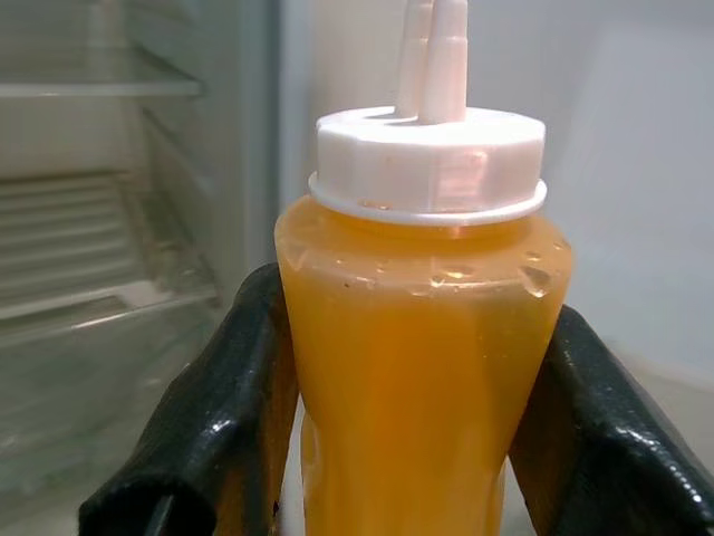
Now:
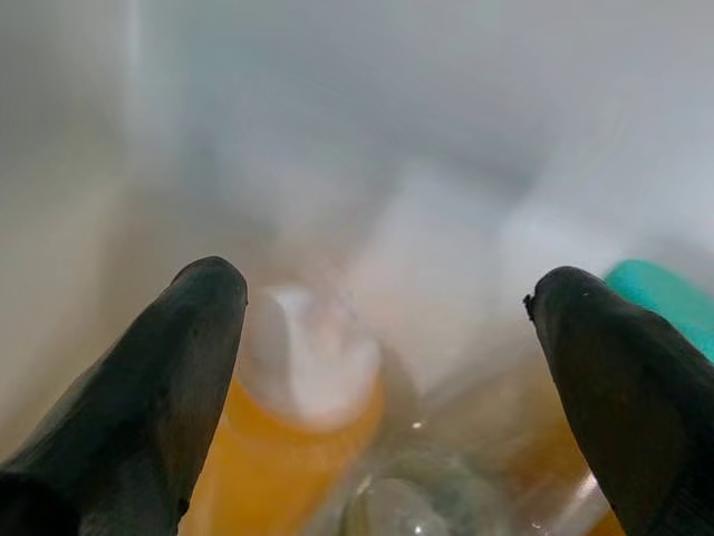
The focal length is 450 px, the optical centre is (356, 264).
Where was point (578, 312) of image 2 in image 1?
on the gripper
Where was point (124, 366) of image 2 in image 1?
on the gripper
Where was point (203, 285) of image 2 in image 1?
on the gripper
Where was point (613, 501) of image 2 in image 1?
on the gripper
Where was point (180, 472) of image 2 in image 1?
on the gripper
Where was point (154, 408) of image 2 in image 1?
on the gripper
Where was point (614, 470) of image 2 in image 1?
on the gripper
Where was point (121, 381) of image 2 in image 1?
on the gripper
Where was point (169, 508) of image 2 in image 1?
on the gripper
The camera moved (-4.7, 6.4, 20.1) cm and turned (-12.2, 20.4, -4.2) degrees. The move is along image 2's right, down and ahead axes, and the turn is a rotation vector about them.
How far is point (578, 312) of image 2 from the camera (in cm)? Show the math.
Same point in image 1: it moves with the camera, so can't triangulate
Depth by eye ≈ 8.3 cm
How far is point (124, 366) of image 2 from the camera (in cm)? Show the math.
Same point in image 1: it moves with the camera, so can't triangulate
Depth by eye ≈ 6.2 cm
